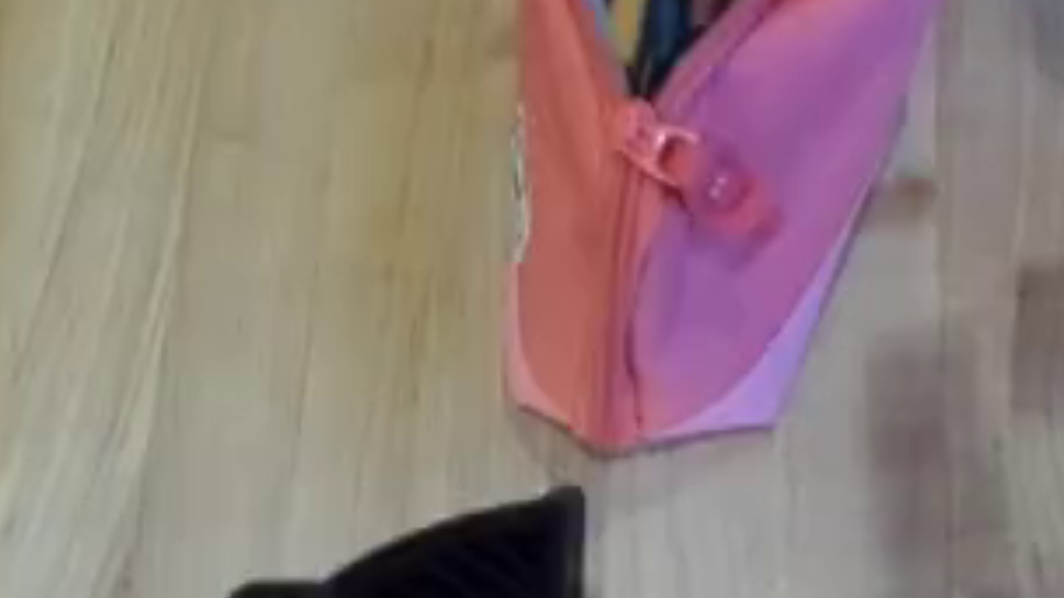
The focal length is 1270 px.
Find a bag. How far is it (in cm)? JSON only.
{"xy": [691, 187], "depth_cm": 28.6}
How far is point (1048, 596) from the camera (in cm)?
33.5
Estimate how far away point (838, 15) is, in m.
0.304
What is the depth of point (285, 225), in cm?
39.1
